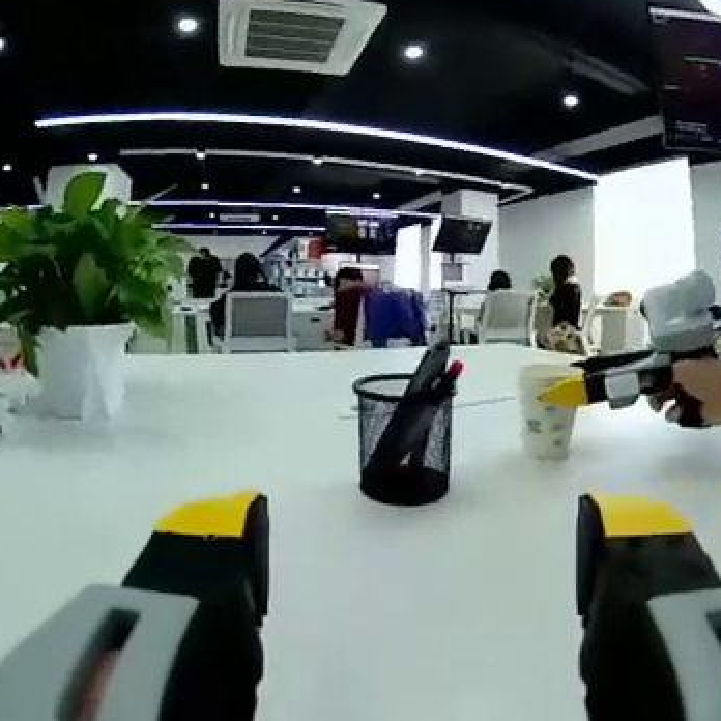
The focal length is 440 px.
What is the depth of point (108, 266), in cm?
48.4
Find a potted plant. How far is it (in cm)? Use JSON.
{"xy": [85, 272], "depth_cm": 45.1}
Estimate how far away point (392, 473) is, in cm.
34.5
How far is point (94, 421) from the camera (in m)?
0.45
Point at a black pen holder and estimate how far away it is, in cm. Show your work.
Location: (405, 473)
Edges: (359, 439), (450, 439)
Span in the image = 450 - 359 = 91 px
True span ≈ 7.6 cm
Distance from the camera = focal length * true span / span in the image = 440 * 7.6 / 91 = 36.7 cm
